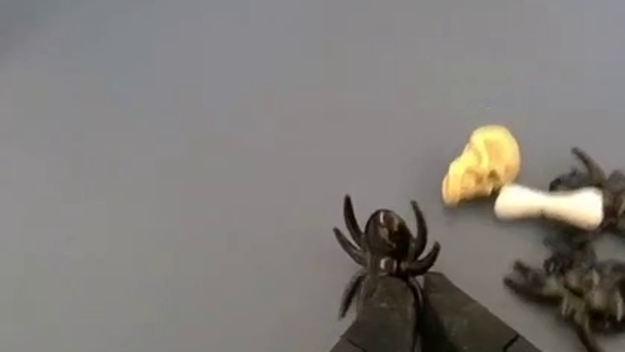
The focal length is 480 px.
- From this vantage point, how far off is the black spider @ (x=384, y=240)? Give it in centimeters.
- Roughly 11.5 cm from the viewpoint.
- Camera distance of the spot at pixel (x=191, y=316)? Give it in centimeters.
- Maybe 11.5 cm.
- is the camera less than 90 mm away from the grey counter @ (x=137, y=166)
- No.
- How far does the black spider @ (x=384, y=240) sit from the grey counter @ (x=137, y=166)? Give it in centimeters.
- About 7.8 cm, straight-line.
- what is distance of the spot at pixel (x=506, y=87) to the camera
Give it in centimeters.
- That's 14.6 cm.
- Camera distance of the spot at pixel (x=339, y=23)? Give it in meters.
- About 0.176 m.
